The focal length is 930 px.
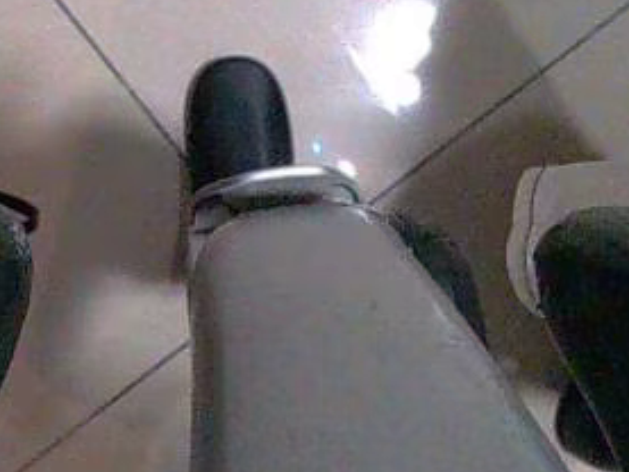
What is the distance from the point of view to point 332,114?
631mm

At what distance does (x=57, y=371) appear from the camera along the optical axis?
0.641 metres

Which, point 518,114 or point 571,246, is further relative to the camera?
point 518,114

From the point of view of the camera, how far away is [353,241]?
0.249m

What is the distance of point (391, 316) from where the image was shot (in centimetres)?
19.9

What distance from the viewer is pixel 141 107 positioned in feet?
2.022

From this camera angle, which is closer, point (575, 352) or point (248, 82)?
point (575, 352)

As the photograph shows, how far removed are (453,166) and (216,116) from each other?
0.168m

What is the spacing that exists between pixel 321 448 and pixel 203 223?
0.176 meters

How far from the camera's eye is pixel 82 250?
24.75 inches

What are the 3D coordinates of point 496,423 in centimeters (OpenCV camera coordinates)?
(3.1, 3.2, 16.5)

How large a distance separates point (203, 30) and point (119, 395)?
0.261 meters

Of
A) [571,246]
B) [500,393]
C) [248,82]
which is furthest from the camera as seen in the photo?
[248,82]

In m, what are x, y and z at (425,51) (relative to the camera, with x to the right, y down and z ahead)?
(0.074, -0.125, 0.627)

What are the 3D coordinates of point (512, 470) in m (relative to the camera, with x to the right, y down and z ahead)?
(0.030, 0.036, 0.152)

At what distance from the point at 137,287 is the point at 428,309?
456 mm

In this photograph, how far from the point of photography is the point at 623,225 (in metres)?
0.100

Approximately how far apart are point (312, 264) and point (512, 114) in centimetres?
44.2

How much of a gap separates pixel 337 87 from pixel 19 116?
217 mm

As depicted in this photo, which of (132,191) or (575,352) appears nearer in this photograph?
(575,352)

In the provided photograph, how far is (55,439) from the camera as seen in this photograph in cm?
64.9

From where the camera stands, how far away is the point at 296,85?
625mm

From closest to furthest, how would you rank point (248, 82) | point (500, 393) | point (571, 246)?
point (571, 246), point (500, 393), point (248, 82)
